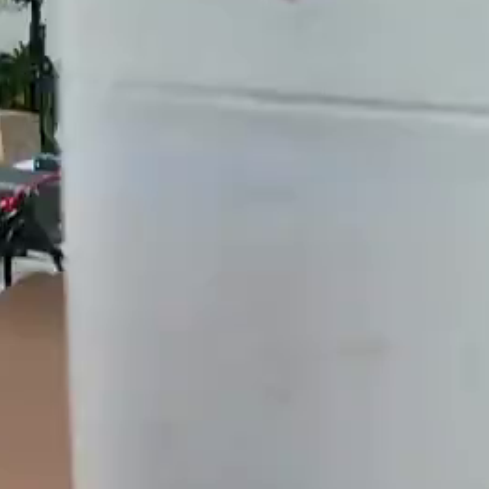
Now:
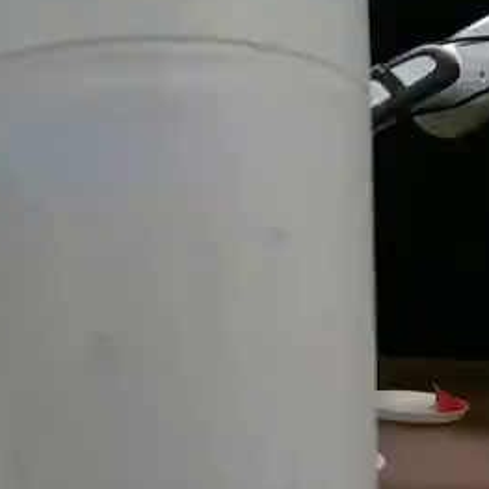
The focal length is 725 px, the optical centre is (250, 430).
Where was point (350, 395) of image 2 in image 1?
moved
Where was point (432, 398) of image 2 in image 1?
out of view
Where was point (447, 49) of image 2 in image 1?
out of view
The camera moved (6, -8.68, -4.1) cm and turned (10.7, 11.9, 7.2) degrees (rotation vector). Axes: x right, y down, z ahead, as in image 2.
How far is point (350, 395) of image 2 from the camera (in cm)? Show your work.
Same point in image 1: it moved, so can't triangulate
Depth ≈ 9.6 cm
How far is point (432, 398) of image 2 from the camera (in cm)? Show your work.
Same point in image 1: out of view, so can't triangulate
Depth ≈ 121.6 cm
